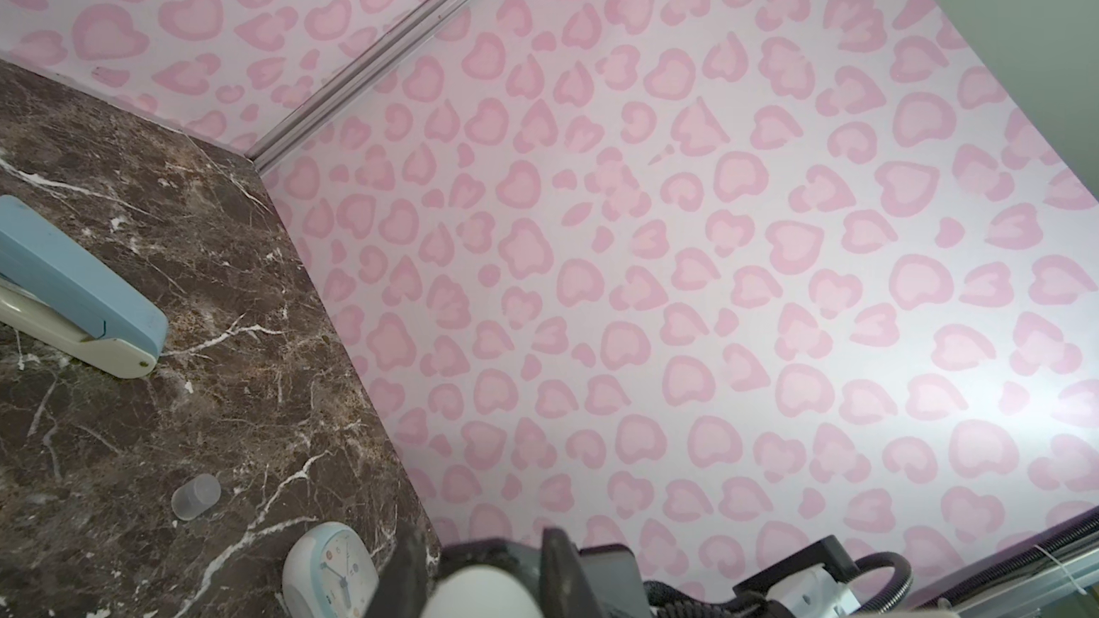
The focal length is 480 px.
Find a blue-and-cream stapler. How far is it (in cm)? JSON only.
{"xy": [5, 261], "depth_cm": 31.3}
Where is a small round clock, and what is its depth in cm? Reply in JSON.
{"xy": [331, 572], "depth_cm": 42.6}
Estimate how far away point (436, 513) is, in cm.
75.5
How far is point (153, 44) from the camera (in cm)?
56.4
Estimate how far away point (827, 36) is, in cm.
65.6
